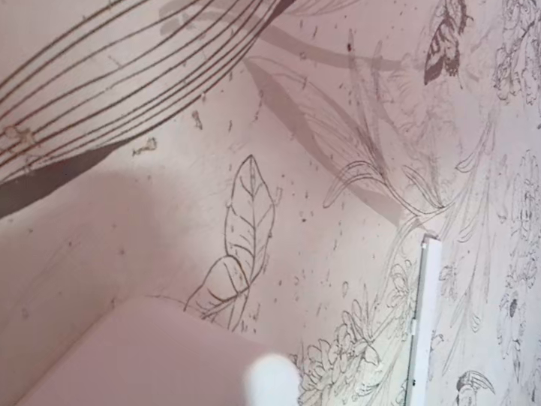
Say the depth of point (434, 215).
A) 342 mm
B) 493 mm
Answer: A
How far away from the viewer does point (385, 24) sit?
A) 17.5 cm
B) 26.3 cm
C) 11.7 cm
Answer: B
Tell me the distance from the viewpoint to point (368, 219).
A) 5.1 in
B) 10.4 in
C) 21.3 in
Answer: B
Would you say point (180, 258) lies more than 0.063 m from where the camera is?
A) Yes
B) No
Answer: A
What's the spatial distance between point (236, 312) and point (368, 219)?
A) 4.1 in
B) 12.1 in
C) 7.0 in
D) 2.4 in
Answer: A
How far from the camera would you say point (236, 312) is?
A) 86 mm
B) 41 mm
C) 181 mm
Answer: C
